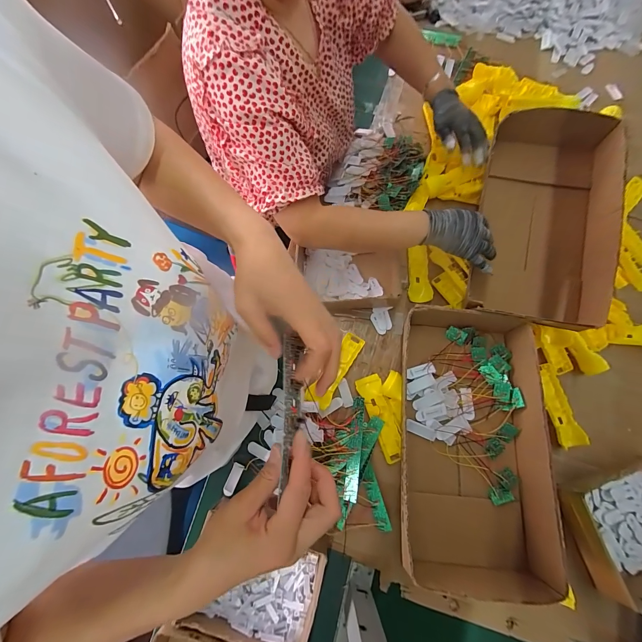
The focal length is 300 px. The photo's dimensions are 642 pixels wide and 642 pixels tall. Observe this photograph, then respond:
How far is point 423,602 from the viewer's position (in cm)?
51.7

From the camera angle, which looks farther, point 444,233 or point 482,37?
point 482,37

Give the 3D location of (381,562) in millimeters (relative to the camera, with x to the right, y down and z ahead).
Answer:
(106, 423, 533)

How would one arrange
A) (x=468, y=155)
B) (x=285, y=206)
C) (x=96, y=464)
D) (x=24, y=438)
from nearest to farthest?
(x=24, y=438) → (x=96, y=464) → (x=285, y=206) → (x=468, y=155)

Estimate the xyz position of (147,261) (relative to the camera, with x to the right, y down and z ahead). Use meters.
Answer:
(-0.118, -0.040, 0.206)

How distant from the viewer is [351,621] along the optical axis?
0.434 m

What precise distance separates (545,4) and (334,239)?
1057 millimetres

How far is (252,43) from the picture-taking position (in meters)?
0.397

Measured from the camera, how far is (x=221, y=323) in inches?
10.72

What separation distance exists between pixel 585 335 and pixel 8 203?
2.693 feet

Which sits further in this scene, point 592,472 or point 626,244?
point 626,244

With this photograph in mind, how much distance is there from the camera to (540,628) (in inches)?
19.71

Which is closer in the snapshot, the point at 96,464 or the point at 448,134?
the point at 96,464

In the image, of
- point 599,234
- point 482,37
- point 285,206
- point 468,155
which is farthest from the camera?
point 482,37

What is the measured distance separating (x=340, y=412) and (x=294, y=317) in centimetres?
39.7

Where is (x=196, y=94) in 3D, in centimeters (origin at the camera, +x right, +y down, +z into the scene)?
(-18.1, -33.1, 44.3)

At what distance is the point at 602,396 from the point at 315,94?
0.804 m

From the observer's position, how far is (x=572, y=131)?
60.2 centimetres

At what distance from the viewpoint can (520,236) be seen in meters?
0.665

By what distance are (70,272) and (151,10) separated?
4.555 ft

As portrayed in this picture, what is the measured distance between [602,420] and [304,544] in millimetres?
669

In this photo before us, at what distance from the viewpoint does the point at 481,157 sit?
2.108 feet

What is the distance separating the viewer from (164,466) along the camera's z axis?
22.2cm
